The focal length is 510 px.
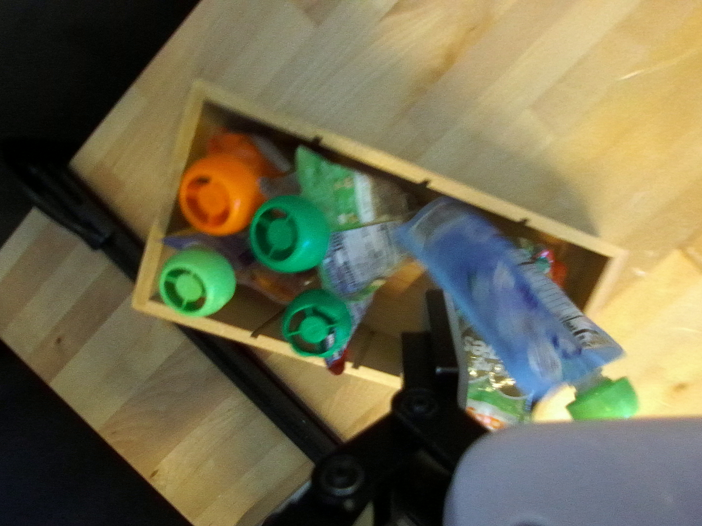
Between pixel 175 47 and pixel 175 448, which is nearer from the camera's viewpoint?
pixel 175 47

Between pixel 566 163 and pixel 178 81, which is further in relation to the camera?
pixel 178 81

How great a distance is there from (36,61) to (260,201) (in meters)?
0.413

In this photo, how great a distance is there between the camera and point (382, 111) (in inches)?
14.18

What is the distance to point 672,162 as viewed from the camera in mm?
331

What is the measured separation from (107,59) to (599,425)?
624 millimetres

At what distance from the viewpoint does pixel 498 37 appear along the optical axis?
0.339m

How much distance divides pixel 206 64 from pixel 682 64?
1.057 feet

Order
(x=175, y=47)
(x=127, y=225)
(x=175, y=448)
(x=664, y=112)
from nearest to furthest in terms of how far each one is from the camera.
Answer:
(x=664, y=112), (x=175, y=47), (x=127, y=225), (x=175, y=448)

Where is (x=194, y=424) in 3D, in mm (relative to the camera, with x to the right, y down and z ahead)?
(-129, 134, 430)

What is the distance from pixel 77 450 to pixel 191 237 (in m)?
0.654

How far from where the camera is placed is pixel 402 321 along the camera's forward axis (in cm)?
37.9

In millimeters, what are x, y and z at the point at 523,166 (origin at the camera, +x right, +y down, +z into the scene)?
(120, -67, 349)

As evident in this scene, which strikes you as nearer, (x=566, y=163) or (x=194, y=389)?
(x=566, y=163)

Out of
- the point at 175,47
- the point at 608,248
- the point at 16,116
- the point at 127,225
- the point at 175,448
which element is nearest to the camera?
the point at 608,248

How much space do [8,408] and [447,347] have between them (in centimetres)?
83.9

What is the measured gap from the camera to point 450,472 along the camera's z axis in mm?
87

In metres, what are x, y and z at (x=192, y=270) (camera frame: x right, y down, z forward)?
(-0.068, 0.003, 0.225)

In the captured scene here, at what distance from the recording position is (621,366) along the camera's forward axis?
35.8cm

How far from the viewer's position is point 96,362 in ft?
1.425

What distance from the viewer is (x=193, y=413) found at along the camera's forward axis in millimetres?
428

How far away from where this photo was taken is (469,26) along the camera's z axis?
1.118ft

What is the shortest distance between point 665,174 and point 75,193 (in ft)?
1.378
